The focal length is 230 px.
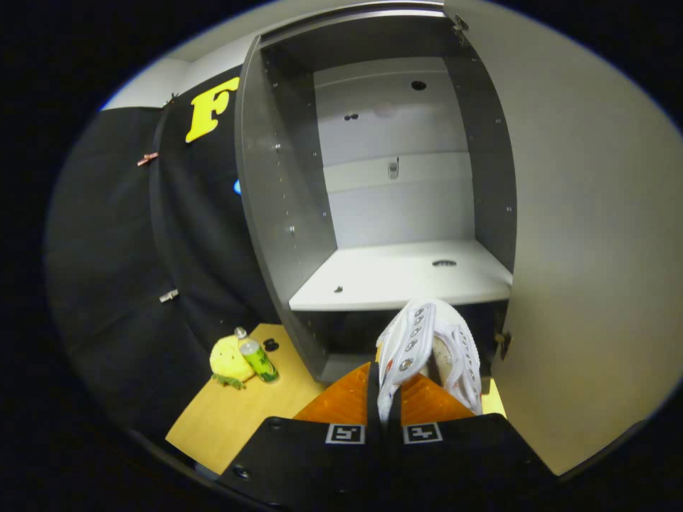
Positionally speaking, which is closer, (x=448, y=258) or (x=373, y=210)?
(x=448, y=258)

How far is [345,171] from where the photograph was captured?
1.676ft

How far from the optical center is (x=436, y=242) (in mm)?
512

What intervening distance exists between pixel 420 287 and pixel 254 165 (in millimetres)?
311

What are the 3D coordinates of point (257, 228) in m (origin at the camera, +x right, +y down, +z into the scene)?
(-0.114, -0.042, 0.296)

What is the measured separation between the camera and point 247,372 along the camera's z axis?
1.731 ft

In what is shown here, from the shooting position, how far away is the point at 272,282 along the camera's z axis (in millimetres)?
324

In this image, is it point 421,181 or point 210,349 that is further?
point 210,349

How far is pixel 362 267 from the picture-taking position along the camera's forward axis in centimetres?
44.8

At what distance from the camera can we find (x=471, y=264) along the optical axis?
356 mm

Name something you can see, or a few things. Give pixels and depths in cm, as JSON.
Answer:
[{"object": "yellow plush toy", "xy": [228, 360], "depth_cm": 51.5}, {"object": "light wooden floor board", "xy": [237, 412], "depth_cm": 42.7}, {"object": "small green bottle", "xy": [258, 359], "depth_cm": 49.4}]

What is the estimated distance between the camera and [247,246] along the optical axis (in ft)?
2.434

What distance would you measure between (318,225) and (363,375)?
0.405 meters

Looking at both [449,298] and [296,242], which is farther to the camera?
[296,242]

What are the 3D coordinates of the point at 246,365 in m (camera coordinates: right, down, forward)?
(-0.271, 0.327, 0.527)

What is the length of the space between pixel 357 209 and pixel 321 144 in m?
0.203

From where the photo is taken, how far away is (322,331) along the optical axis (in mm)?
443

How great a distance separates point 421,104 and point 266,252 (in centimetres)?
48.3
